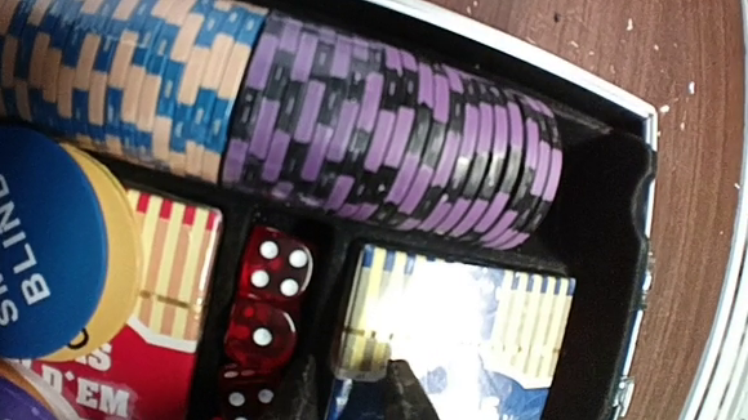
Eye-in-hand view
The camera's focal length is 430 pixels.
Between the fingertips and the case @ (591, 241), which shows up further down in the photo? the fingertips
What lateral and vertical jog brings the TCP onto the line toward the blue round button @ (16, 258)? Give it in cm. left by 6.7, then up by 4.0
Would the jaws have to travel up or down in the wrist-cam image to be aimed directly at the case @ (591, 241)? up
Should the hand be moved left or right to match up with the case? right
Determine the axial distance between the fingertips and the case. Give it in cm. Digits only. 2.9
